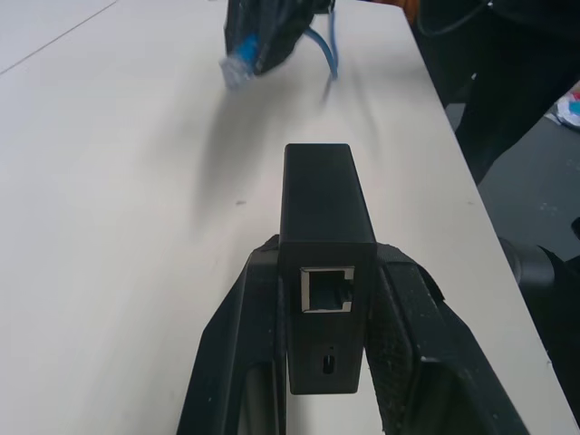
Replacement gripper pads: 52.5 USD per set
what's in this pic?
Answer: A black gripper is holding a small black box with a metal-rimmed port over a white table, with a blurry dark arm-like shape and some blue parts in the background.
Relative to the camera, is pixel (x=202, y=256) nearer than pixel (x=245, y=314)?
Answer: Nope
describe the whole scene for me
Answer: A wrist camera looks down at dark gripper fingers holding a black box with a square metal-edged port facing the camera. Below is a mostly bare white table with a few small marks. Near the top there's an out-of-focus dark object with a light blue tip and a blue cable-like loop, and dark shapes and a grey floor-like area show on the right.
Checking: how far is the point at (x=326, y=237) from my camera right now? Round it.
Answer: 0.07 m
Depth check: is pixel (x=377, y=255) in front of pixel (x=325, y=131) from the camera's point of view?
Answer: Yep
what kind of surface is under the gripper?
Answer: It's a plain white tabletop.
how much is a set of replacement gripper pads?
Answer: A set costs 52.5 USD.
